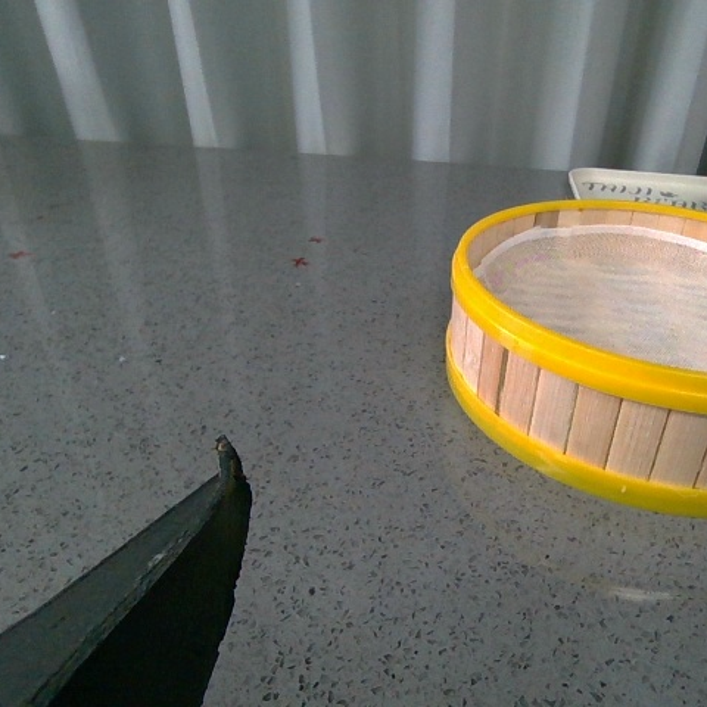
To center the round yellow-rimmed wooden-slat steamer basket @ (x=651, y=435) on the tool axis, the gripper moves 7.4 centimetres right and 6.8 centimetres down.
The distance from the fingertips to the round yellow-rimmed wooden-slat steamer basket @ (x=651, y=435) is 14.6 centimetres.
